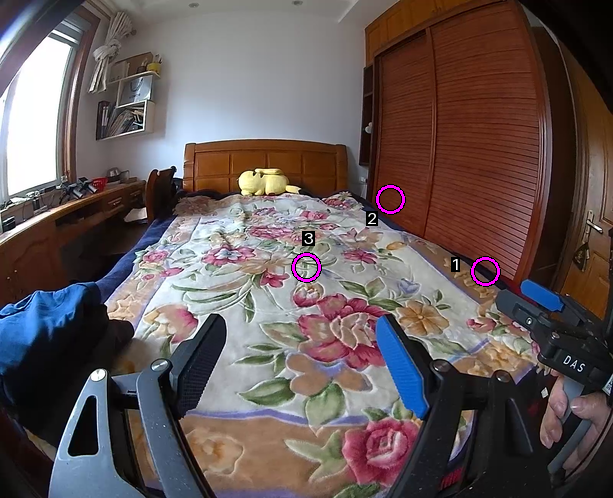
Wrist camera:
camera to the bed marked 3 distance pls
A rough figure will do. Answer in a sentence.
Measured from the camera, the bed marked 3 is 82 cm away.
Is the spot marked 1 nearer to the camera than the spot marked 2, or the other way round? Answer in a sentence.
The nearer to the camera, of the spot marked 2 and the spot marked 1, is the spot marked 1.
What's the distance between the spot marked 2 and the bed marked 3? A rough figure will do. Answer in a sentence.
The direct distance between the spot marked 2 and the bed marked 3 works out to 105 cm.
